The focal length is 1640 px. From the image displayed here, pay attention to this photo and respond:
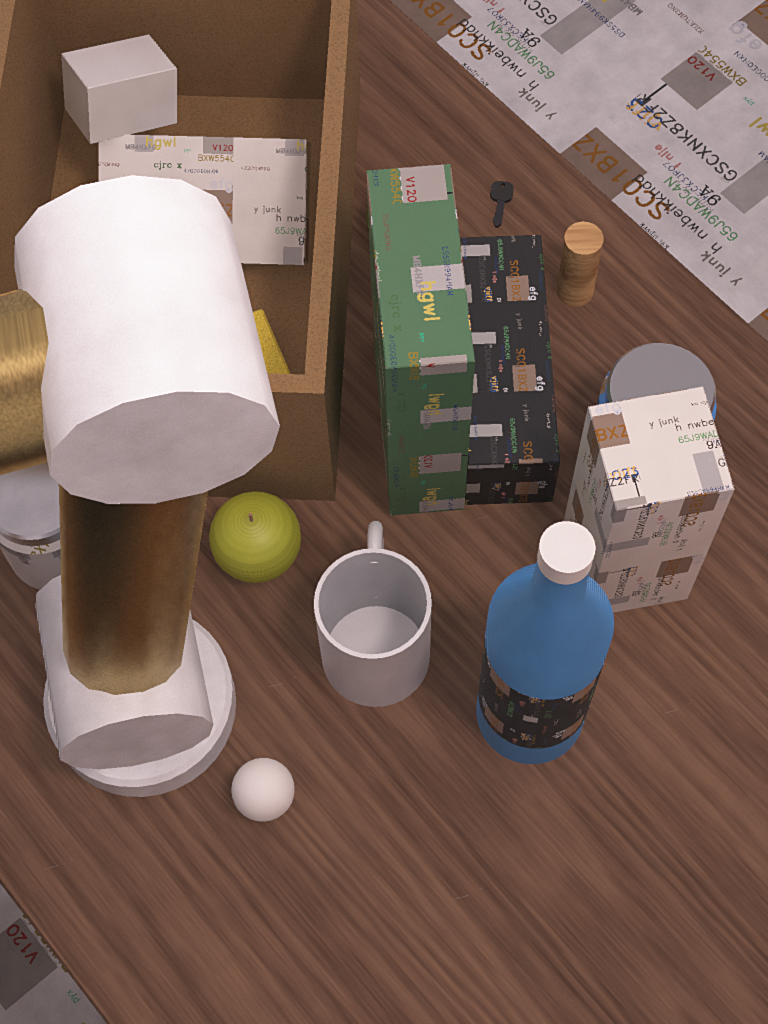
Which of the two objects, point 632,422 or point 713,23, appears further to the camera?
point 713,23

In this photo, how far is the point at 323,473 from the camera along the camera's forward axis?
3.872ft

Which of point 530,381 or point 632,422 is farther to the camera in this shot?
point 530,381

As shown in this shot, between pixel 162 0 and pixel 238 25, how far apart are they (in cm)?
6.2

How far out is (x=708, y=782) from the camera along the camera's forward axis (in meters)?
1.13

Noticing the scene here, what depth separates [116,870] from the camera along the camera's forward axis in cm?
111.4

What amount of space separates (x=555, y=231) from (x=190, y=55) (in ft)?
1.08

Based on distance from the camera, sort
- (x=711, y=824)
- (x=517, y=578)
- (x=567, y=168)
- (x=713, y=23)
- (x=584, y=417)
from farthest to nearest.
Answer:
(x=713, y=23) → (x=567, y=168) → (x=584, y=417) → (x=711, y=824) → (x=517, y=578)

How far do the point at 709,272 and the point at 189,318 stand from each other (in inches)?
68.66

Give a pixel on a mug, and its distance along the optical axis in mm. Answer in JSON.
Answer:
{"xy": [374, 621], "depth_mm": 1180}

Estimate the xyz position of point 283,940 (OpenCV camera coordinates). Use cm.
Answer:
(-6.7, 28.6, 109.3)

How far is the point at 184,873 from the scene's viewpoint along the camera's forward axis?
43.79 inches

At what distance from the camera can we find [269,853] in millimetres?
1117

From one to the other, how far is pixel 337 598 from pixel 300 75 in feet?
1.53

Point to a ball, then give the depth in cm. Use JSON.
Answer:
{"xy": [263, 789], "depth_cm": 109.2}

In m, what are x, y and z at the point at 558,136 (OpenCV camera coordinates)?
(0.257, -0.554, 2.414)

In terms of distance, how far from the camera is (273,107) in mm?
1367

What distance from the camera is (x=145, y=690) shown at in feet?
3.34

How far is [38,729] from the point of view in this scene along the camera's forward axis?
1155 millimetres
